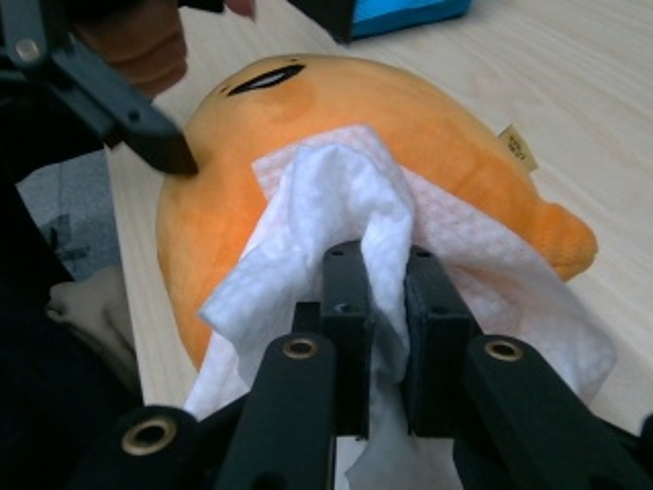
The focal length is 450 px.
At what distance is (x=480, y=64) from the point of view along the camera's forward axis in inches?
11.43

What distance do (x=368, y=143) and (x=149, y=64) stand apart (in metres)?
0.131

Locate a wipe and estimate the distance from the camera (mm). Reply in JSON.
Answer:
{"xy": [360, 205], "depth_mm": 95}

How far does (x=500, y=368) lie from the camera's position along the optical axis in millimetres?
63

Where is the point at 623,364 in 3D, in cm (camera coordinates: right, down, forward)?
(10.9, 4.4, 16.1)

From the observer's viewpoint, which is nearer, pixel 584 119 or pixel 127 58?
pixel 127 58

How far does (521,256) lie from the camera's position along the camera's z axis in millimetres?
99

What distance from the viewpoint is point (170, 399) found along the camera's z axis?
0.198 m

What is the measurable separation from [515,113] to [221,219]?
206mm

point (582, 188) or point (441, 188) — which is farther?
point (582, 188)

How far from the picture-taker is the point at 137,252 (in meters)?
0.262

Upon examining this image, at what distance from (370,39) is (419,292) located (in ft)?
1.027

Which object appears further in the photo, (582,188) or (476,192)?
(582,188)

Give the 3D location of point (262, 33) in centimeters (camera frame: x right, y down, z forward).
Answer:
(-5.8, -18.9, 39.6)

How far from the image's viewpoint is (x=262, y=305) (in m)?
0.088

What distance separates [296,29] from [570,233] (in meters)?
0.331

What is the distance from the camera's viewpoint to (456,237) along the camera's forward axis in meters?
0.099

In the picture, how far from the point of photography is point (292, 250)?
0.306ft
